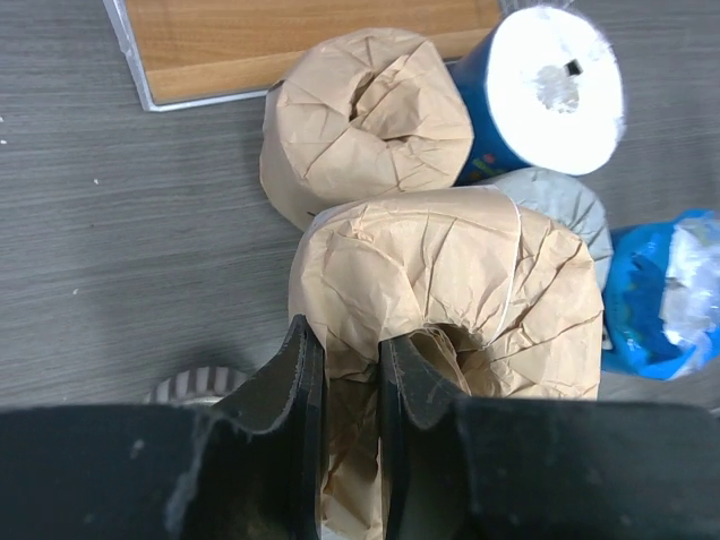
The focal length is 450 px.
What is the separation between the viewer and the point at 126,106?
295mm

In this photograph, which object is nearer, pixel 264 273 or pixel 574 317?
pixel 574 317

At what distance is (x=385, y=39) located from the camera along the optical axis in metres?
0.229

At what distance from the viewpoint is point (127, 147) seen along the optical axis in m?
0.295

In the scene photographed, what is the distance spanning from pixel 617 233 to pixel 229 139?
0.274 m

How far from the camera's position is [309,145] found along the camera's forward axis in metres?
0.215

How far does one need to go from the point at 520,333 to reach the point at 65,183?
291 mm

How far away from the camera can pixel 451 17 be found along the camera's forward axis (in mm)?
363

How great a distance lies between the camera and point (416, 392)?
83 mm

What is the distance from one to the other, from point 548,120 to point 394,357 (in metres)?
0.231

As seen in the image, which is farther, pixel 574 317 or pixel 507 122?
pixel 507 122

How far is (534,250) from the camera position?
4.98 inches

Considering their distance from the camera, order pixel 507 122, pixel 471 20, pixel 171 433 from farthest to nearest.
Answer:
1. pixel 471 20
2. pixel 507 122
3. pixel 171 433

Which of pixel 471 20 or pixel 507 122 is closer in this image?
pixel 507 122

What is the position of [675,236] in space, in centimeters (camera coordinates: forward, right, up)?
(25.8, 18.6, 2.0)

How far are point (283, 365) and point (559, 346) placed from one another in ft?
0.263

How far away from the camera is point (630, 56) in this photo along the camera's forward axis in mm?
435

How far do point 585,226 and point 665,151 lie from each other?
0.271 meters

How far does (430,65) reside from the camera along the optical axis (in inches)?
9.08

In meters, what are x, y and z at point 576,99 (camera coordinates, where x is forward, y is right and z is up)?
(0.279, 0.137, 0.108)

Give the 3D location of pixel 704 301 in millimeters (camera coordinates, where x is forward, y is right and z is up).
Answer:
(258, 204, -19)

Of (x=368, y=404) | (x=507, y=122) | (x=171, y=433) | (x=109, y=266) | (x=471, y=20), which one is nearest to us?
(x=171, y=433)

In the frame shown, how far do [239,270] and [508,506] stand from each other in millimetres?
300
